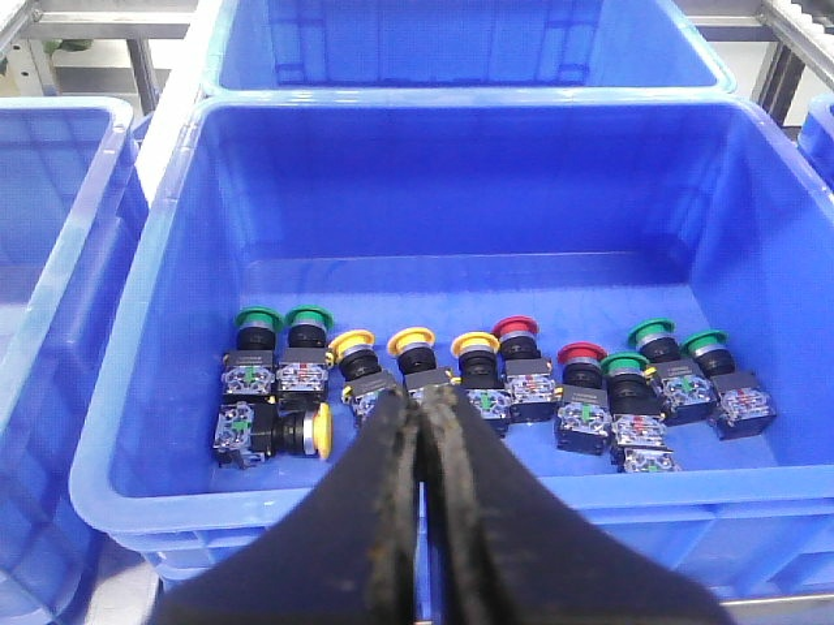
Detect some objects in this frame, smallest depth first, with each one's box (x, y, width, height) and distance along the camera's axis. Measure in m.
blue plastic bin: [0, 98, 147, 527]; 0.380 m
black bottle with green cap: [601, 352, 79, 121]; 0.439 m
black bottle with red cap: [554, 342, 57, 112]; 0.443 m
black bottle with green cap: [683, 329, 94, 111]; 0.454 m
black bottle with green cap: [222, 306, 61, 98]; 0.458 m
black bottle with green cap: [628, 318, 89, 108]; 0.460 m
black bottle with green cap: [276, 305, 58, 105]; 0.465 m
black bottle with yellow cap: [330, 329, 69, 99]; 0.475 m
black bottle with yellow cap: [387, 327, 65, 75]; 0.479 m
black bottle with yellow cap: [451, 332, 60, 106]; 0.483 m
blue plastic bin: [70, 90, 764, 508]; 0.570 m
blue plastic bin: [205, 0, 530, 98]; 0.768 m

